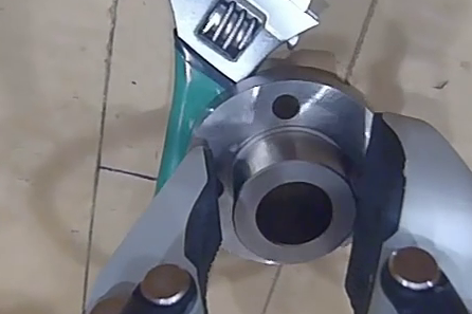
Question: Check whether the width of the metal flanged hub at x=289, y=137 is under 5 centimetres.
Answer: yes

